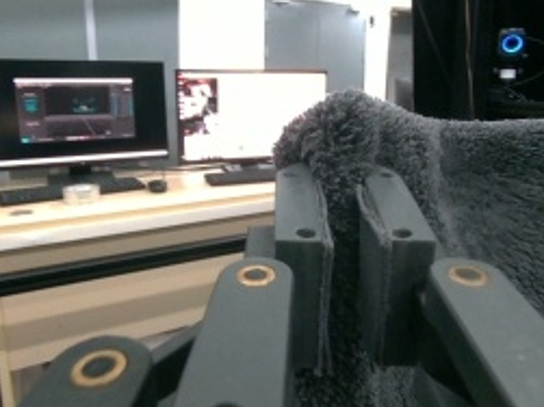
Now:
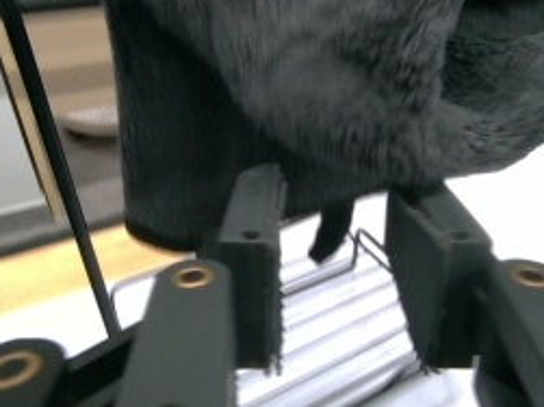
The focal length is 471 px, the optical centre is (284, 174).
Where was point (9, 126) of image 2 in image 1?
out of view
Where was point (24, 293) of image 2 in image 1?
out of view
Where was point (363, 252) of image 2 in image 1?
out of view
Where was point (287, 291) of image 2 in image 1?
out of view
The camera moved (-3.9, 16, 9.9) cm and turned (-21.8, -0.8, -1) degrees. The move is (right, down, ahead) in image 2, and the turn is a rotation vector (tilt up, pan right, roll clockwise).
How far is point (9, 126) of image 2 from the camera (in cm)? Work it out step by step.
In image 1: out of view, so can't triangulate
Depth by eye: about 121.7 cm
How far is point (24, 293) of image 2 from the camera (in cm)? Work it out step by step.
In image 1: out of view, so can't triangulate
Depth by eye: about 39.0 cm
